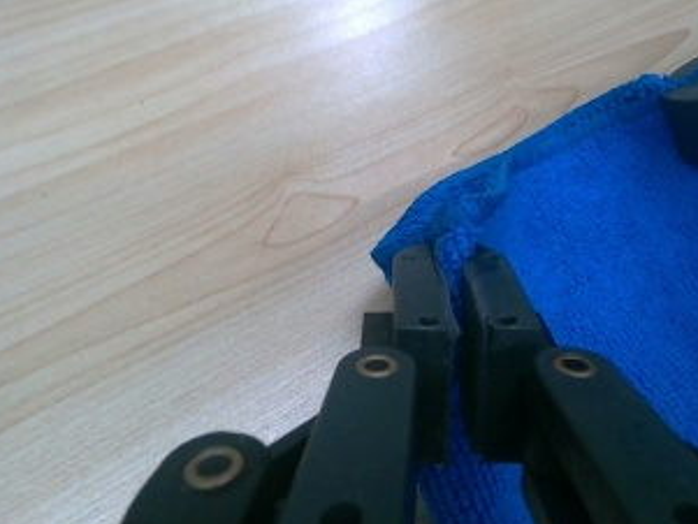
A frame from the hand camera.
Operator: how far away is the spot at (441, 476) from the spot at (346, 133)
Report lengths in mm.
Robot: About 114 millimeters
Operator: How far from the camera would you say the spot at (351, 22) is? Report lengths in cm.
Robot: About 19.4 centimeters
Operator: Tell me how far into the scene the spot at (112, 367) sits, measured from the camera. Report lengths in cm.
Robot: About 13.0 centimeters
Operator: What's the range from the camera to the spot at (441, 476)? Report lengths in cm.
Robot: About 9.1 centimeters
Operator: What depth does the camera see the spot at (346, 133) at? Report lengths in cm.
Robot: About 16.8 centimeters
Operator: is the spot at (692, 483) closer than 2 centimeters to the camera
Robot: No
